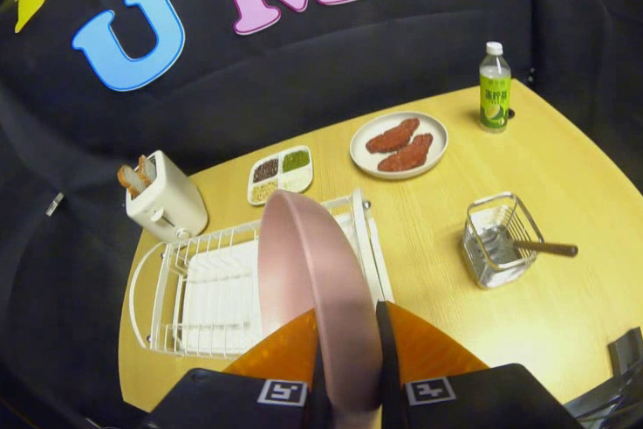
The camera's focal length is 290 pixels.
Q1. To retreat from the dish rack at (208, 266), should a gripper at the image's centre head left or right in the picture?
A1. Right

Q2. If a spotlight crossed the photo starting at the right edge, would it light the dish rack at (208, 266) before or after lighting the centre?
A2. After

